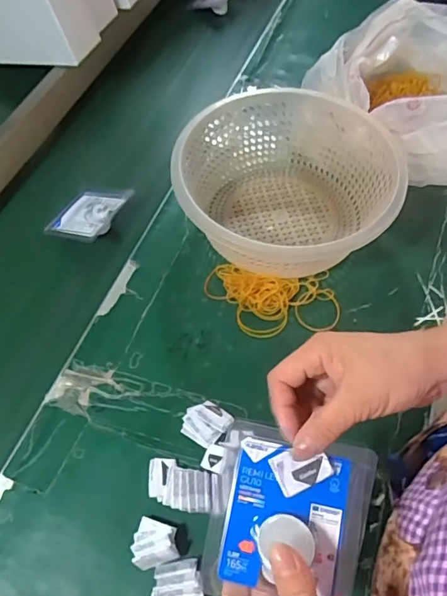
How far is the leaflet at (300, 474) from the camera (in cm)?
31.6
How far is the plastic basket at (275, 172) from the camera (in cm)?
60.9
